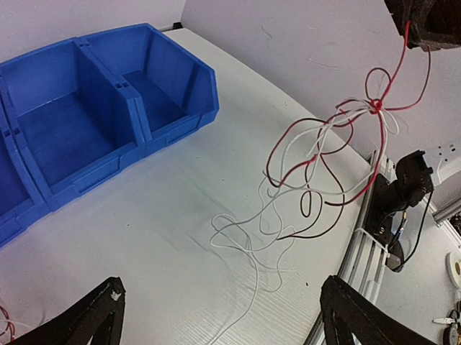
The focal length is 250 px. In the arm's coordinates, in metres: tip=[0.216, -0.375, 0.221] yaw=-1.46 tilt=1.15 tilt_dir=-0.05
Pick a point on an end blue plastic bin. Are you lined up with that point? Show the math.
End blue plastic bin: at (175, 84)
Going straight down, the gripper lands at: (162, 319)
Gap right in the picture ≈ -0.041 m (as if seen from straight overhead; perspective puts the point's pixel right of the landing spot)
Gap up in the picture ≈ 0.381 m
Picture right, in the arm's axes = (cos(yaw), sin(yaw)) = (cos(-1.46), sin(-1.46)) = (0.111, -0.994)
Picture up, in the arm's axes = (-sin(yaw), cos(yaw)) = (0.994, 0.111)
Move = gap right × picture right + gap up × picture up = -0.041 × (0.111, -0.994) + 0.381 × (0.994, 0.111) = (0.374, 0.083) m
Goal = tip + move = (0.216, -0.375) + (0.374, 0.083) = (0.590, -0.292) m
Distance to move = √(0.374² + 0.083²) = 0.383 m
Lined up (within 0.02 m)? 0.383 ≥ 0.02, so no
